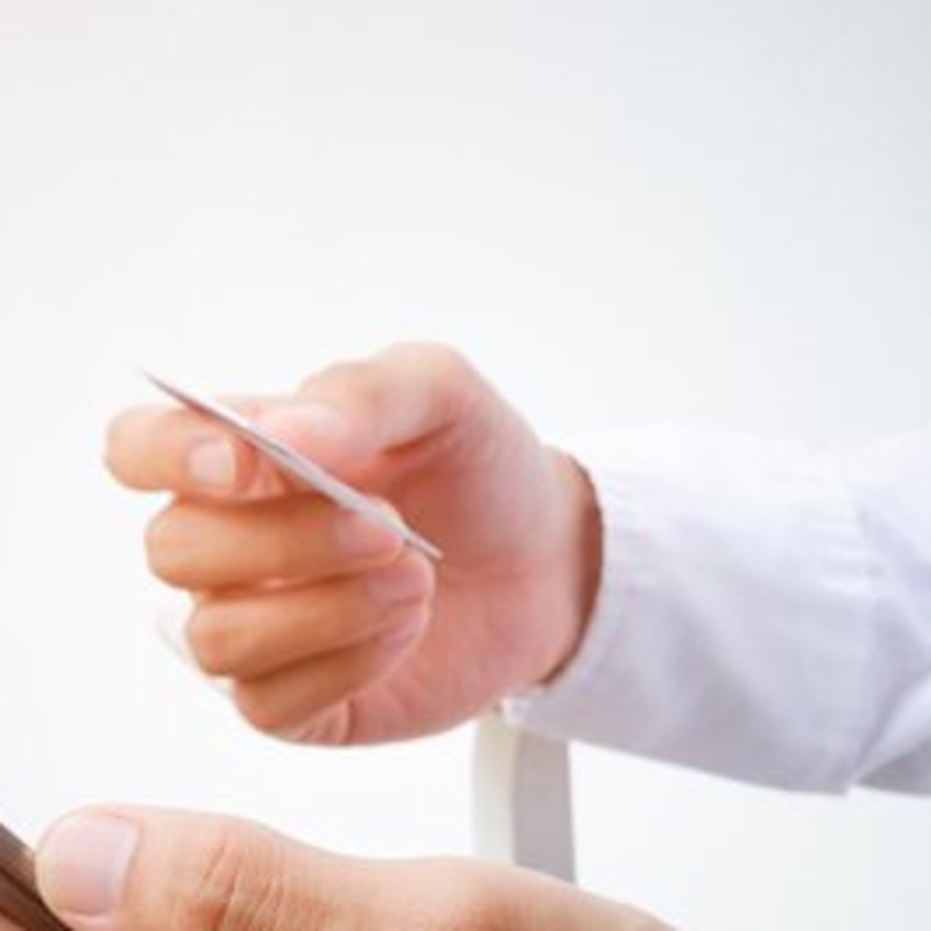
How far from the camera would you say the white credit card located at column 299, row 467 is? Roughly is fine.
0.65 meters
